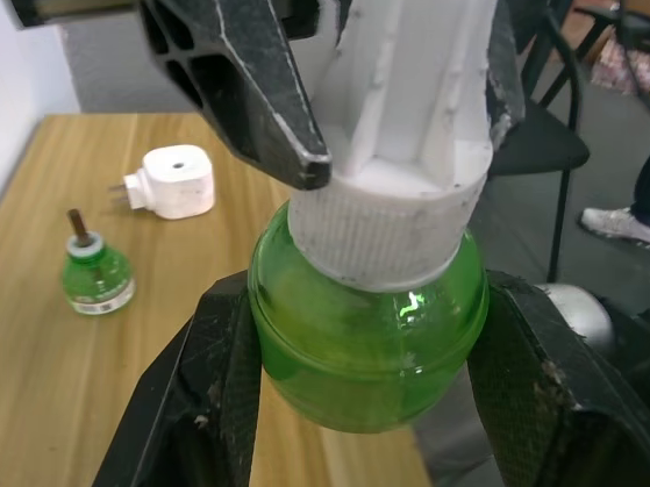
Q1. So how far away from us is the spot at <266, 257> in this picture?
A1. 7.5 cm

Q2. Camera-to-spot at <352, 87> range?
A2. 5.5 cm

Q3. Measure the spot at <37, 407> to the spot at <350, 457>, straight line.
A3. 18.6 cm

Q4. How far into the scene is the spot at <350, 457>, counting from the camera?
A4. 26.1 cm

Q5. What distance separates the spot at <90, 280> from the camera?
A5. 30.9 cm

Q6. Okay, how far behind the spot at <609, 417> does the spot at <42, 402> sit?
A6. 21.4 cm

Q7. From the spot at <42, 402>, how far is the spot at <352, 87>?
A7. 29.8 cm

